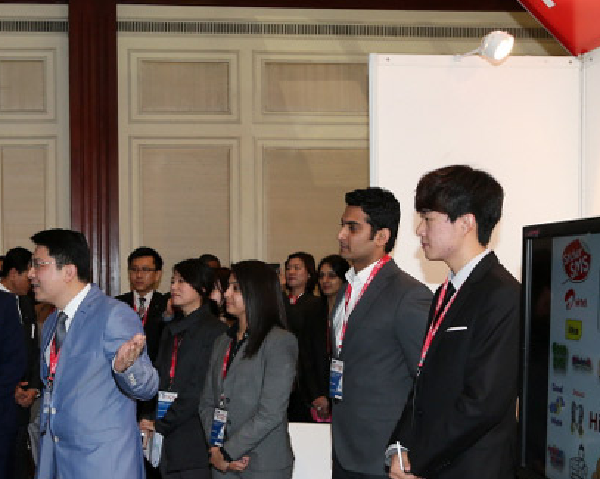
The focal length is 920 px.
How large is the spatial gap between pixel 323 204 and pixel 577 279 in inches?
217

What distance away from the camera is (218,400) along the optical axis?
339cm

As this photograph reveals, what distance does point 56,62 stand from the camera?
6958 mm

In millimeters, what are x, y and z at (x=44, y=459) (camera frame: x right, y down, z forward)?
(-870, 748, 3060)

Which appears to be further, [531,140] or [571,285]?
[531,140]

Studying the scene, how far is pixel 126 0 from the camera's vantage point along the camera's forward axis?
699 centimetres

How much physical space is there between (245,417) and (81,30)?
14.3 feet

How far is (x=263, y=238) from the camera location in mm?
7166

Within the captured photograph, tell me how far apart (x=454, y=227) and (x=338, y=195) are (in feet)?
15.5

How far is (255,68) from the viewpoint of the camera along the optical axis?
7180mm

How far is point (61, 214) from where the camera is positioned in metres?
6.94

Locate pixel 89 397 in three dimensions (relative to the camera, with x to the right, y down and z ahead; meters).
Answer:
(-0.67, 0.50, 2.89)

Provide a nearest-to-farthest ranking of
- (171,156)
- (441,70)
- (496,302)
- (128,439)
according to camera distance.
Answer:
(496,302), (128,439), (441,70), (171,156)

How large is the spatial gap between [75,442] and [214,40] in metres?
4.77

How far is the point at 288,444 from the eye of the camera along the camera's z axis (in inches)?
132

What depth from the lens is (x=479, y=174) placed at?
2.57 m

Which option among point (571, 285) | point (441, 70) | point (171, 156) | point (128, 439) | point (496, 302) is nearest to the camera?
point (571, 285)

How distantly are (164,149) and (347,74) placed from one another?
1.53m

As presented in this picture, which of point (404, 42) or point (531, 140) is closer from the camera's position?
point (531, 140)

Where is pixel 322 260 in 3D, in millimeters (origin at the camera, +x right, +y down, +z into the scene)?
(167, 159, 7054)

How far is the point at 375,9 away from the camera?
727cm

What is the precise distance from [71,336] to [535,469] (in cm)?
161

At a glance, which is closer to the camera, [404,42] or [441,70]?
[441,70]
